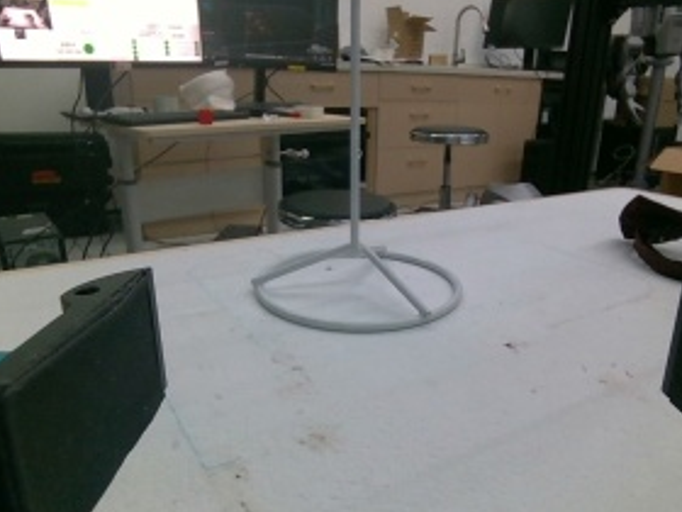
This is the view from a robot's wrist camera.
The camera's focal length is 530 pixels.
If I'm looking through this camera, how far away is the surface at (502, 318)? about 0.317 meters
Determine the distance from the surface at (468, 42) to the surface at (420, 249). about 3.518 meters
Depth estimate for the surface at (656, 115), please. about 3.355 meters
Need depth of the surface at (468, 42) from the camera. about 3.554 meters
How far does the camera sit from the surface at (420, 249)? about 0.443 meters
